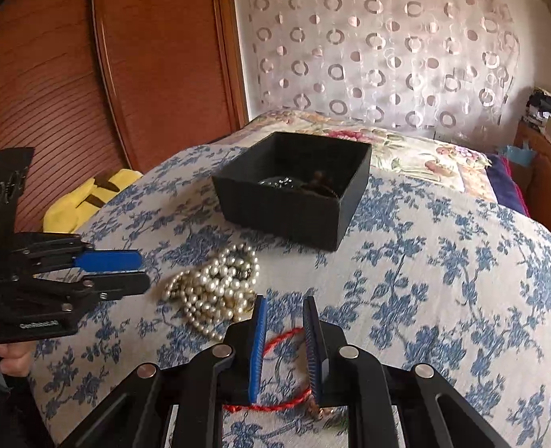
(1) I'd like the distance from the camera to the wooden headboard near [146, 73].
Solution: I'd estimate 0.778 m.
(2) Less than 0.5 m from the camera: is that where the point at [146, 272] is? Reply YES or NO.
Solution: YES
(3) The point at [167, 145] and the point at [249, 163]: which is further from the camera?
Solution: I'd go with the point at [167, 145].
